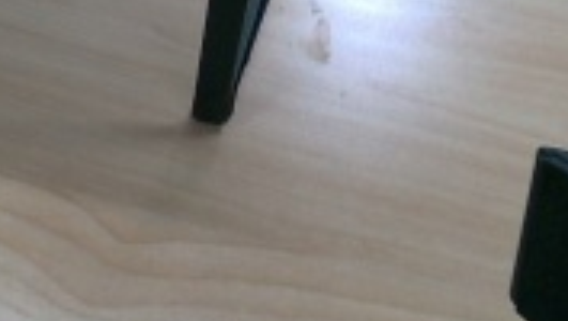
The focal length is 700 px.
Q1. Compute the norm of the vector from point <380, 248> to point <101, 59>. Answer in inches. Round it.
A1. 5 inches

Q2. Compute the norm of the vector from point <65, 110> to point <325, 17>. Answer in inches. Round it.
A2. 5 inches

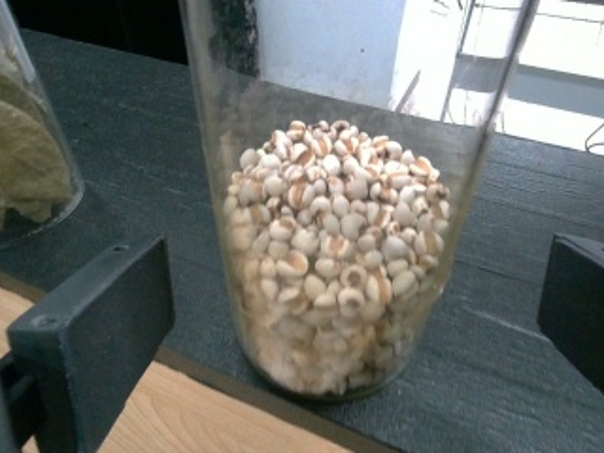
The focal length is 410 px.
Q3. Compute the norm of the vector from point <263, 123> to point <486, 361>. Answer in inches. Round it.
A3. 4 inches

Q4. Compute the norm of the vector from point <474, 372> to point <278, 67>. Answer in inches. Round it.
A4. 4 inches

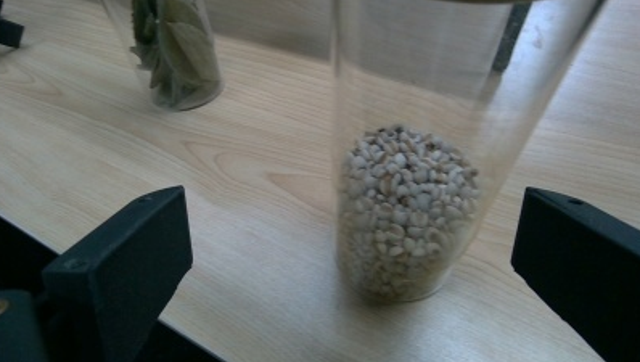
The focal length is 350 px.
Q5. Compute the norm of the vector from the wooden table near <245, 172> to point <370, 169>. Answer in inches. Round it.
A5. 4 inches

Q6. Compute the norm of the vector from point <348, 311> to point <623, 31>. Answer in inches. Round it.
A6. 15 inches

